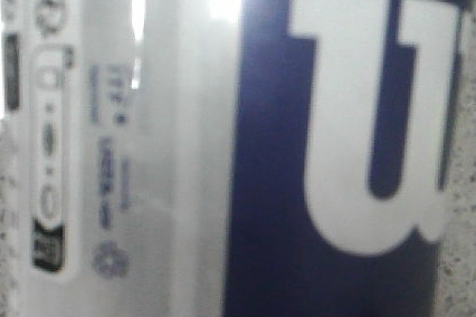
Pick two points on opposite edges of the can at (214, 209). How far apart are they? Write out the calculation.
Real size ≈ 5.7 cm
Edges: (11, 209), (443, 209)
Size in pixels = 443 − 11 = 432 px
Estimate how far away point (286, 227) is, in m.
0.063
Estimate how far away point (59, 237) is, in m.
0.068
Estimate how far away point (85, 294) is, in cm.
6.7
